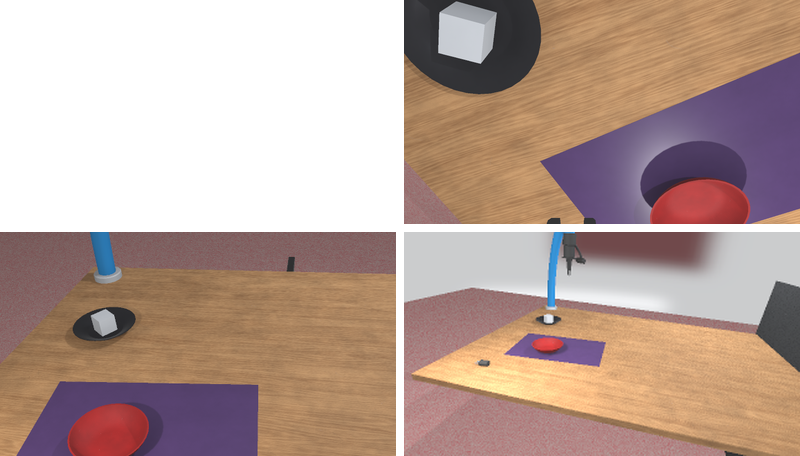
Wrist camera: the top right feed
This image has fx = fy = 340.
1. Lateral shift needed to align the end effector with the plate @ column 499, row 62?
4.6 inches to the left
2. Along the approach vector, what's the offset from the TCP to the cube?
10.5 inches
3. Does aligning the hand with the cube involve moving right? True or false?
False
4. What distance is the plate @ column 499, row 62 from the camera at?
16.1 inches
